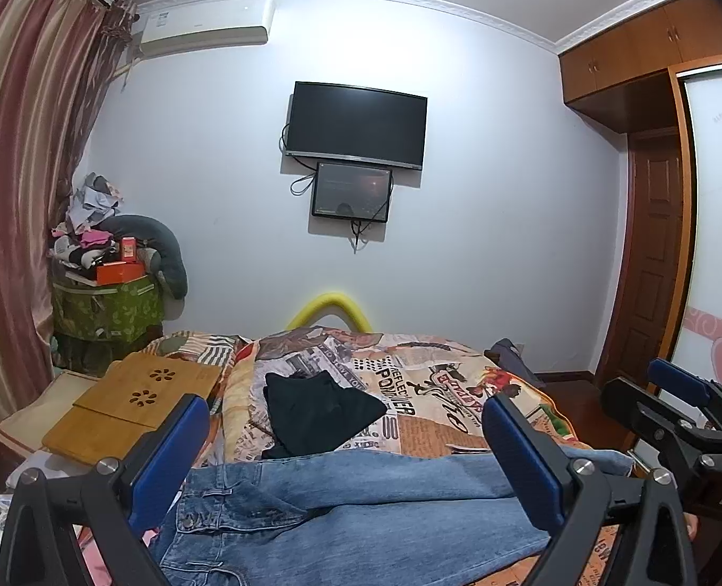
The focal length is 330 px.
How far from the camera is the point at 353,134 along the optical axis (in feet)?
5.178

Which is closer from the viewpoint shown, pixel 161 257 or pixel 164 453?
pixel 164 453

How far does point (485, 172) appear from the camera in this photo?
5.819ft

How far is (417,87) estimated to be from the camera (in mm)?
1614

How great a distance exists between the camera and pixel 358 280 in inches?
72.03

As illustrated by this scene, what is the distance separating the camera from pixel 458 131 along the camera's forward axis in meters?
1.699

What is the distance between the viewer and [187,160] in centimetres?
155.2

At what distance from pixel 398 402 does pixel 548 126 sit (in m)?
2.114

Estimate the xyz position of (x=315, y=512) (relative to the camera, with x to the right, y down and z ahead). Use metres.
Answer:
(-0.056, 0.278, 0.344)

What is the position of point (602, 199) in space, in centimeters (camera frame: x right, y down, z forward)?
(184.2, -72.8, 190.6)

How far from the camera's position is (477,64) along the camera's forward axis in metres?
1.606

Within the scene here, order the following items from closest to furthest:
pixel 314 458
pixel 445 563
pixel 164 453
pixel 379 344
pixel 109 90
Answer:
1. pixel 164 453
2. pixel 445 563
3. pixel 314 458
4. pixel 379 344
5. pixel 109 90

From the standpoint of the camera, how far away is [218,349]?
1077 millimetres

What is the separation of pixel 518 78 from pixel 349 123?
1.250 meters

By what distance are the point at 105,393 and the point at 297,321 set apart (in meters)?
1.222

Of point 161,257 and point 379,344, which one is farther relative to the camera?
point 161,257

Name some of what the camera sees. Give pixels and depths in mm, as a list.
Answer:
- black garment (318,413): 688 mm
- wooden lap desk (142,402): 644 mm
- patterned bedspread (450,386): 863 mm
- piled green box (105,307): 1216 mm

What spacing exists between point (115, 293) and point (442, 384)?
145.0 centimetres
